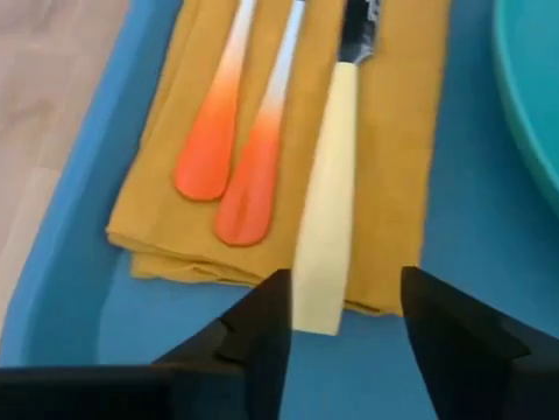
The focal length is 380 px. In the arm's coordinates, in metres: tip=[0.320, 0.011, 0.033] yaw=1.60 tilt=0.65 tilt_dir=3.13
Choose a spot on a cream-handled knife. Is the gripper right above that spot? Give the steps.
Cream-handled knife: at (326, 222)
Going straight down, the gripper lands at: (335, 288)
Offset right in the picture ≈ -0.003 m
Offset up in the picture ≈ 0.024 m
Picture right, in the arm's axes = (cos(yaw), sin(yaw)) = (cos(1.60), sin(1.60)) = (-0.029, 1.000)
Picture up, in the arm's axes = (-sin(yaw), cos(yaw)) = (-1.000, -0.029)
Move = offset right * picture right + offset up * picture up = -0.003 * (-0.029, 1.000) + 0.024 * (-1.000, -0.029) = (-0.024, -0.004) m
Goal = tip + move = (0.320, 0.011) + (-0.024, -0.004) = (0.296, 0.007) m
Distance to move = sqrt((-0.024)^2 + (-0.004)^2) = 0.024 m
Lined up (within 0.02 m)? 0.024 >= 0.02, so no
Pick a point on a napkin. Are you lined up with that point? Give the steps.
Napkin: at (410, 175)
Going straight down, the gripper lands at: (335, 288)
Offset right in the picture ≈ 0.030 m
Offset up in the picture ≈ 0.043 m
Picture right, in the arm's axes = (cos(yaw), sin(yaw)) = (cos(1.60), sin(1.60)) = (-0.029, 1.000)
Picture up, in the arm's axes = (-sin(yaw), cos(yaw)) = (-1.000, -0.029)
Move = offset right * picture right + offset up * picture up = 0.030 * (-0.029, 1.000) + 0.043 * (-1.000, -0.029) = (-0.044, 0.029) m
Goal = tip + move = (0.320, 0.011) + (-0.044, 0.029) = (0.276, 0.040) m
Distance to move = sqrt((-0.044)^2 + 0.029^2) = 0.053 m
Lined up (within 0.02 m)? 0.053 >= 0.02, so no
